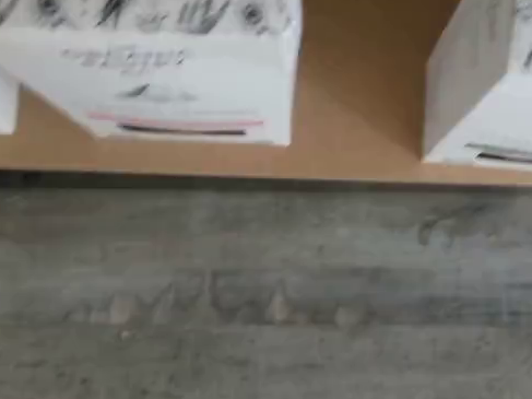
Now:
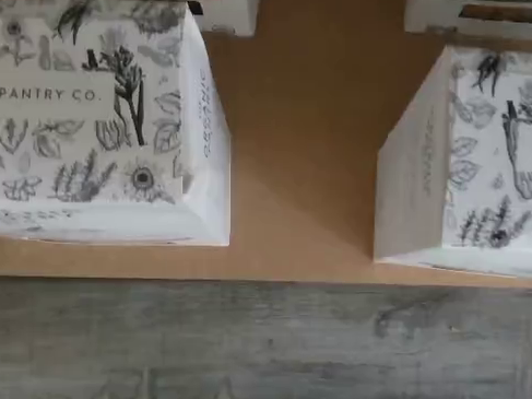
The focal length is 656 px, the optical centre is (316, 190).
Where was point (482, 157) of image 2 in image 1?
out of view
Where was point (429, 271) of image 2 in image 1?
[474, 170]
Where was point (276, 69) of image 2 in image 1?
out of view
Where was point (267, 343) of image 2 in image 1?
[318, 249]
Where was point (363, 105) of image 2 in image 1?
[412, 19]
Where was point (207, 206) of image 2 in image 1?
[291, 67]
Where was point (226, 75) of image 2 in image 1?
out of view
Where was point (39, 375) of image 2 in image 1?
[111, 274]
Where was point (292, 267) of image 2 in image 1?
[347, 166]
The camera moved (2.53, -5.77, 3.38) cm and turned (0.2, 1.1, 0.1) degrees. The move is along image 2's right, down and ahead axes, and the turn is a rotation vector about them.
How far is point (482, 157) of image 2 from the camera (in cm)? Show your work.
Same point in image 1: out of view, so can't triangulate
Depth ≈ 20.1 cm
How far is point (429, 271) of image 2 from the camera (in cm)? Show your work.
Same point in image 1: (474, 170)
Lens distortion: small
With the camera's turn undone = (474, 170) rotated by (-0.2, -1.1, -0.1) degrees = (461, 172)
Disparity in y = 172 − 271 = -99 px
Pixels from centre = 172 − 190 = -18 px
Depth = (focal length × move down − pixels from centre × move ahead) ÷ disparity = (656 × (-5.77) − (-18) × 3.38) ÷ (-99) = (-3785.12 − (-60.84)) ÷ (-99) = -3724.28 ÷ (-99) = 37.6 cm
